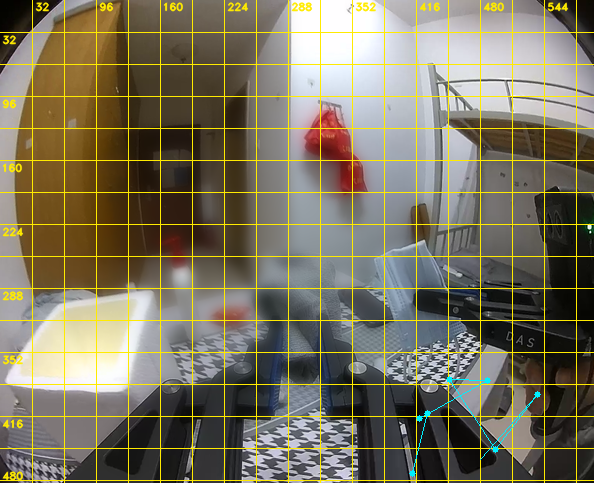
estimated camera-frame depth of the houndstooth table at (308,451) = 0.20 meters
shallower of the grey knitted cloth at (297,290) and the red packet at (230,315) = the grey knitted cloth
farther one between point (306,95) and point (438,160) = point (306,95)
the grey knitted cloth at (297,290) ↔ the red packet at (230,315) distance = 0.40 meters
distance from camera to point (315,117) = 1.43 meters
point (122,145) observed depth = 1.88 meters
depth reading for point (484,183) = 1.64 meters
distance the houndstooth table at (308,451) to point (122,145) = 2.86 meters
